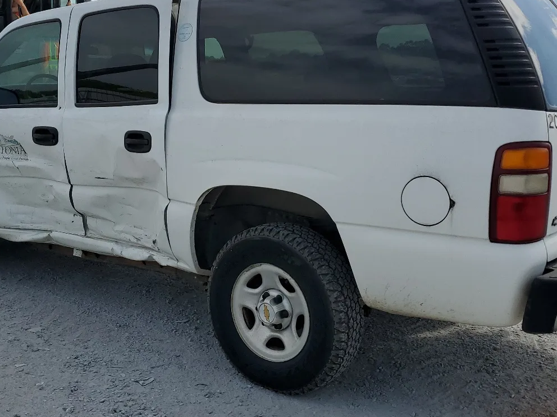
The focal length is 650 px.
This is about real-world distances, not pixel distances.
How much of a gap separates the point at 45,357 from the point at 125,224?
0.85m

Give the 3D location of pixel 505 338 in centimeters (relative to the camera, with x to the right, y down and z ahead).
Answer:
(130, 74, 383)

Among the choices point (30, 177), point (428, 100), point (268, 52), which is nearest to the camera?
point (428, 100)

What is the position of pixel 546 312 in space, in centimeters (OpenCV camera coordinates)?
(102, 39, 255)

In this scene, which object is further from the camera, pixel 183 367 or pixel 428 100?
pixel 183 367

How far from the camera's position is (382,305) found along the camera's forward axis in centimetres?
290

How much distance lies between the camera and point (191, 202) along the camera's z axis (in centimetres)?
339

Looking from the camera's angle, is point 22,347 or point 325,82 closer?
point 325,82

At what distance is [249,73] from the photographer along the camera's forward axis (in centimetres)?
321

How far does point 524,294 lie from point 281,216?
1.25 metres

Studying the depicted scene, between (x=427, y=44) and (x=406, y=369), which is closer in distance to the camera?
(x=427, y=44)

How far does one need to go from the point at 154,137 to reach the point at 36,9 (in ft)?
23.4

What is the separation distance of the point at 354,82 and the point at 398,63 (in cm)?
21

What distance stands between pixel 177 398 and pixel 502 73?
2085 mm

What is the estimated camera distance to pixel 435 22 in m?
2.72

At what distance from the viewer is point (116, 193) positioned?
12.3 feet

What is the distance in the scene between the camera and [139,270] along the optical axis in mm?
5045

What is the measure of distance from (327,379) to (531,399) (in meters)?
0.98

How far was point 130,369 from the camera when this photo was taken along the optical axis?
3.47 metres

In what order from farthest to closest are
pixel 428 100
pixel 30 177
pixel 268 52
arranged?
pixel 30 177 > pixel 268 52 > pixel 428 100

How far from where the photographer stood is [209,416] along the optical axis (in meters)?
3.02

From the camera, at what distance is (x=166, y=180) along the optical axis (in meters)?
3.48

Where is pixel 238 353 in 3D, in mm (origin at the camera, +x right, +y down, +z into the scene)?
(-199, 723, 3287)
